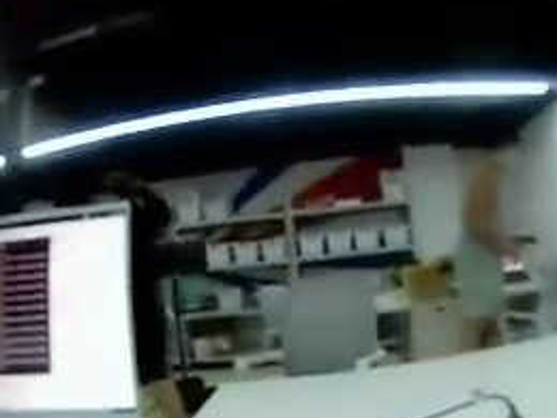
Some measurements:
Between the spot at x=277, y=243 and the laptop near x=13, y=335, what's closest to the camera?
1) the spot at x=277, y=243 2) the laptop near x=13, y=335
2) the laptop near x=13, y=335
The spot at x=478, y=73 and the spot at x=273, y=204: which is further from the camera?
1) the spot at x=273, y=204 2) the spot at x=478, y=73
1) the spot at x=273, y=204
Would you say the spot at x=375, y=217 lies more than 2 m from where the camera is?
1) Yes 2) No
1) Yes
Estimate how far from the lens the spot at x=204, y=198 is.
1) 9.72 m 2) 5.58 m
2) 5.58 m
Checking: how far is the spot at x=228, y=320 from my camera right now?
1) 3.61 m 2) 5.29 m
2) 5.29 m
